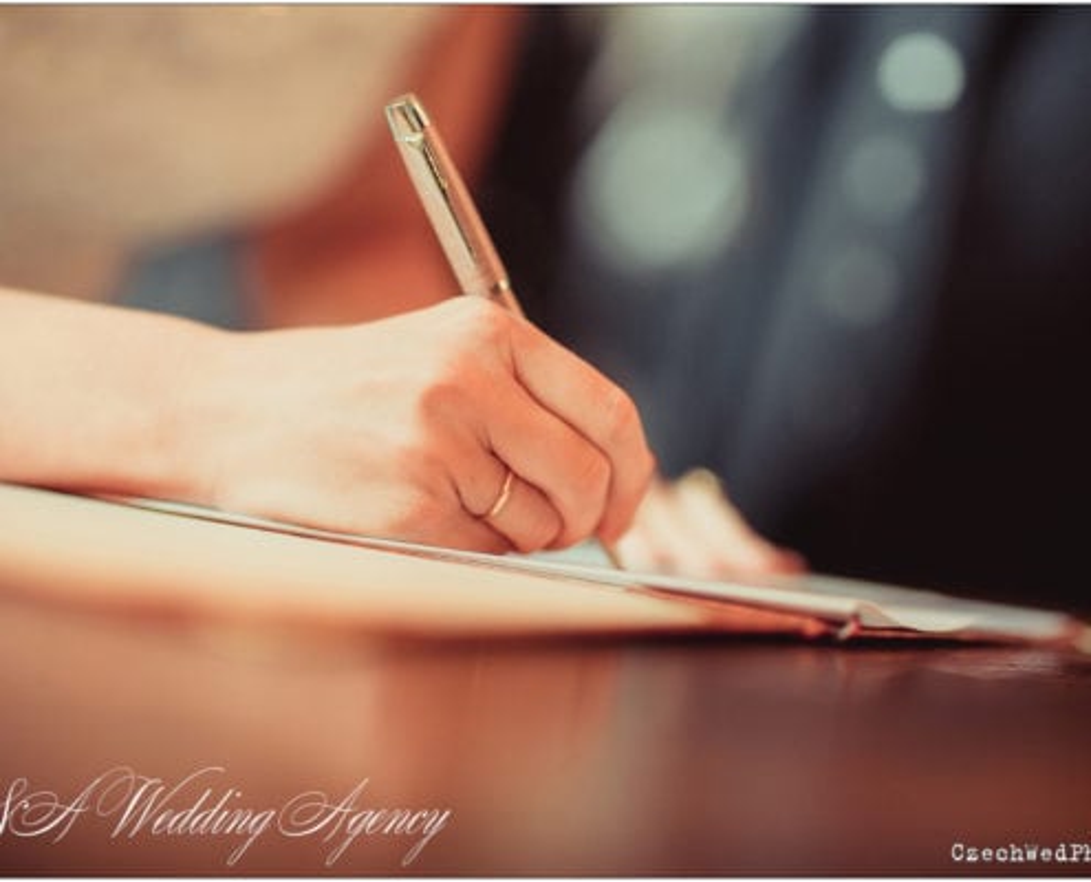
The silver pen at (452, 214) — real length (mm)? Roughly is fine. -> It's 130 millimetres long.
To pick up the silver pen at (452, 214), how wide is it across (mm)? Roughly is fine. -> Around 11 millimetres across.
